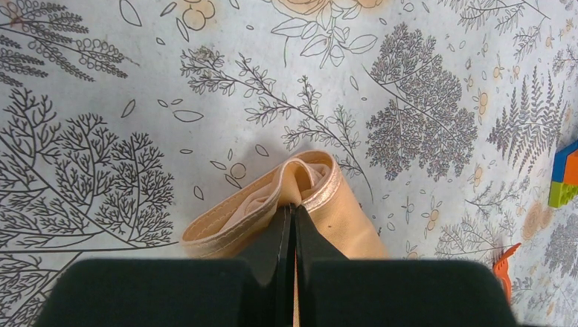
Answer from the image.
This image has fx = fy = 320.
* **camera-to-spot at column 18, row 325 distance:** 4.3 in
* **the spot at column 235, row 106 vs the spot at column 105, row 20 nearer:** the spot at column 105, row 20
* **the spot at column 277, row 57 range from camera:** 5.6 in
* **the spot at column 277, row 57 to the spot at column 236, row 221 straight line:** 2.9 in
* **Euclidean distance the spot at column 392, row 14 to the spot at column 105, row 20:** 5.4 in
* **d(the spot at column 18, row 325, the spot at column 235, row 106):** 4.3 in
